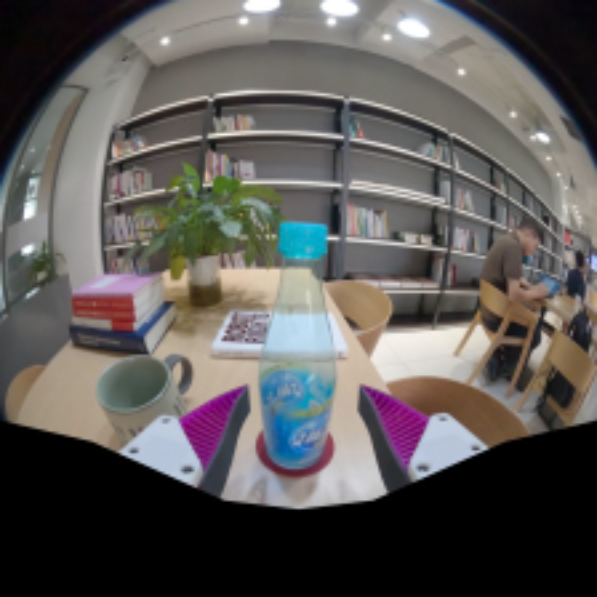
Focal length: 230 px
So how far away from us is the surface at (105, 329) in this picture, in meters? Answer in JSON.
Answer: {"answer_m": 0.331}
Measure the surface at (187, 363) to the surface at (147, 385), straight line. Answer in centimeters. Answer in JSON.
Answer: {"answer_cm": 6.3}
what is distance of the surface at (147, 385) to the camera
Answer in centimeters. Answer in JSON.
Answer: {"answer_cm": 22.1}
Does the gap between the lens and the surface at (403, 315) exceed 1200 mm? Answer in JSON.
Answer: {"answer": true}
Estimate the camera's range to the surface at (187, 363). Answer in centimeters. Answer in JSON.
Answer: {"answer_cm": 26.5}
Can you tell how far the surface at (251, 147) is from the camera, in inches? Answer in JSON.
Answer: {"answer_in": 65.9}
